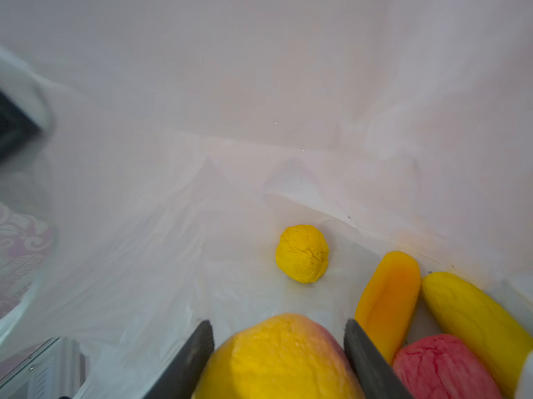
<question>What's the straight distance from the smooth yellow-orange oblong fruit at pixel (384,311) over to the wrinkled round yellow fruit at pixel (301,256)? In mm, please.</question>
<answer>Around 112mm.</answer>
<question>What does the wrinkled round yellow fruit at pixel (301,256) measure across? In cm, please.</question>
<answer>Around 7.0cm.</answer>
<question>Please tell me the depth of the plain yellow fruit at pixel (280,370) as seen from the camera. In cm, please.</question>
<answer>Around 7.1cm.</answer>
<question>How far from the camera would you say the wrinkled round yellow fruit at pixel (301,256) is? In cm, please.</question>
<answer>Around 31.0cm.</answer>
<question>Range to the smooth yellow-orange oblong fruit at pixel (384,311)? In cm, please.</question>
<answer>Around 23.8cm.</answer>
